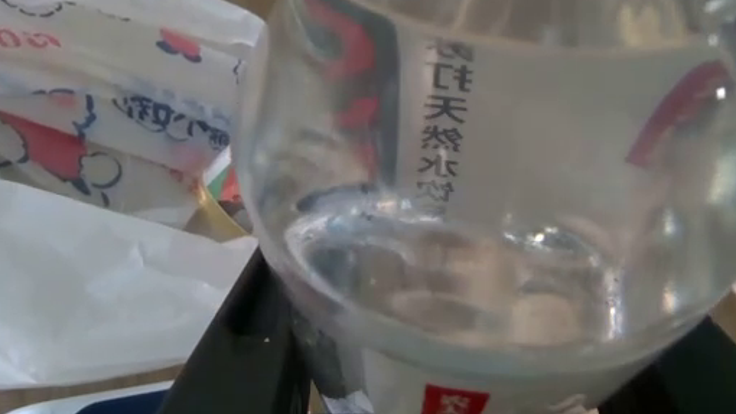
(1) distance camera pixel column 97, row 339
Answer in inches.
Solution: 6.2
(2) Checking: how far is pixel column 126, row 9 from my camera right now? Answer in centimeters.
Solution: 27.5
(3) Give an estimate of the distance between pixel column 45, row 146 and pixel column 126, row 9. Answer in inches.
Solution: 3.5
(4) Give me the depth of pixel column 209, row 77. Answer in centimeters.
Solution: 32.2
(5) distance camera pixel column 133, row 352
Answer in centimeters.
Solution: 16.5
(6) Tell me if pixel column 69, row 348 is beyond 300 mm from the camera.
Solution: No
